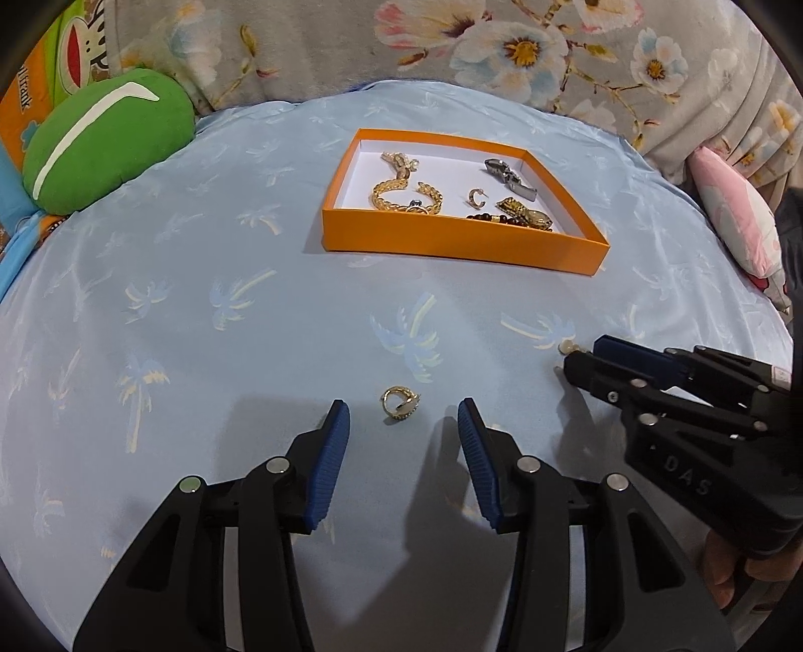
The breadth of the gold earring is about 0.016 meters.
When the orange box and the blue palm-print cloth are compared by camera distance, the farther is the orange box.
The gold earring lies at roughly 0.136 meters from the camera.
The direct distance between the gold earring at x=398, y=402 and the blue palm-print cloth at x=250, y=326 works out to 0.090 meters.
